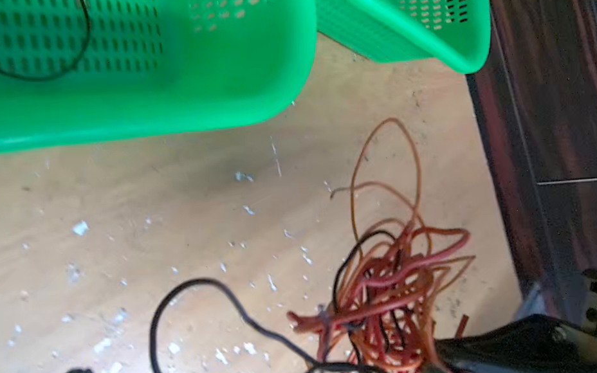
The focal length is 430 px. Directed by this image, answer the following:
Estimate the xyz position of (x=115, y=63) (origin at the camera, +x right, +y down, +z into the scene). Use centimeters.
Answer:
(-11.2, -7.1, 24.8)

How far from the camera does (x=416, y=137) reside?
0.51 meters

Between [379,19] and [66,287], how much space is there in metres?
0.26

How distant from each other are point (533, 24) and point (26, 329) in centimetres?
65.3

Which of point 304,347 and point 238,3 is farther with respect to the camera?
point 304,347

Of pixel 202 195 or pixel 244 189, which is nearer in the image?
pixel 202 195

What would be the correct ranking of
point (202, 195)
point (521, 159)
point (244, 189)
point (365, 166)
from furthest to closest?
point (521, 159) → point (365, 166) → point (244, 189) → point (202, 195)

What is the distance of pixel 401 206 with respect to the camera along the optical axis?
47.1cm

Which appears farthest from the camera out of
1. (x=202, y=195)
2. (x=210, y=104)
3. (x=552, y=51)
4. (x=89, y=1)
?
(x=552, y=51)

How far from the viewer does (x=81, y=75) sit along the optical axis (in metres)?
0.23

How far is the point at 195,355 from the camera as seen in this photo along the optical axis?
0.924 ft

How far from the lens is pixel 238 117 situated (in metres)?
0.20

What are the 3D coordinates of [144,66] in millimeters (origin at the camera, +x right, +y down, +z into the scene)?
(-99, -72, 262)

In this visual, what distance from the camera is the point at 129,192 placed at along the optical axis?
25.6 centimetres

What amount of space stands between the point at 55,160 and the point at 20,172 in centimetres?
1.8

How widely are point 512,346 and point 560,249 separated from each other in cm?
55.0

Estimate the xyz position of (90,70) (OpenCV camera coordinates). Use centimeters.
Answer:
(-12.2, -6.4, 23.6)

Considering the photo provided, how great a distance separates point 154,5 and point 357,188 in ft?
0.79

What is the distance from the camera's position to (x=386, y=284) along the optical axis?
17.4cm

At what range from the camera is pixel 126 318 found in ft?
0.82

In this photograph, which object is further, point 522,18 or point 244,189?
point 522,18

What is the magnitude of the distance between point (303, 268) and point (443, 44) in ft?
0.66

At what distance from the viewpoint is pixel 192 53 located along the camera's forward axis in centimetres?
27.3
